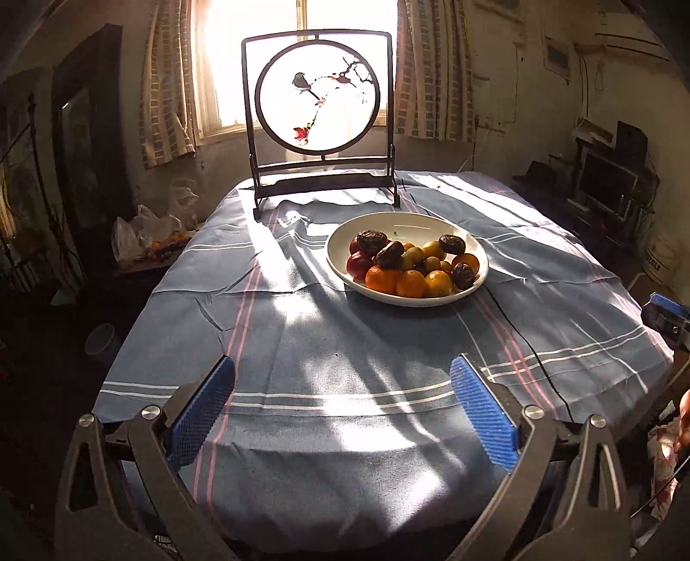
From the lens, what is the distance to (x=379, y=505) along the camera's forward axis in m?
0.15

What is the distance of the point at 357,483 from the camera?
163 mm

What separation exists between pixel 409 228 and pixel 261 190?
0.38m

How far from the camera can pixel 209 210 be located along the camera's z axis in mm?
1305

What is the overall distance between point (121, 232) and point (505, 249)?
142.4cm

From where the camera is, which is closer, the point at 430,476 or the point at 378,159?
the point at 430,476

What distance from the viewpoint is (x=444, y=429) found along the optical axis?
201 mm

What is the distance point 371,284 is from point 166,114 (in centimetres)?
127.6

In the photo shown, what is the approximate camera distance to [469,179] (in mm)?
824

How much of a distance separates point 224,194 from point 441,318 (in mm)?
1341

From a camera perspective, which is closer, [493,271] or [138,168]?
[493,271]

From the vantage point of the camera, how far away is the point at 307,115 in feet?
1.75

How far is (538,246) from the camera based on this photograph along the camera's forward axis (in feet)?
1.47

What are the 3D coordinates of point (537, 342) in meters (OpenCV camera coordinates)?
(0.250, 0.076, 0.267)

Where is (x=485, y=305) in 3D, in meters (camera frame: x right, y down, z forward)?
(0.203, 0.031, 0.338)

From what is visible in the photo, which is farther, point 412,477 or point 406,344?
point 406,344

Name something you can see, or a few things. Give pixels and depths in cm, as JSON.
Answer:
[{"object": "red apple", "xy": [358, 264], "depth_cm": 36.3}, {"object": "white oval dish", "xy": [345, 235], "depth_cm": 45.3}, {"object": "dark framed round screen", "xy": [318, 95], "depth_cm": 50.8}]

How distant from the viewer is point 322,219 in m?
0.57
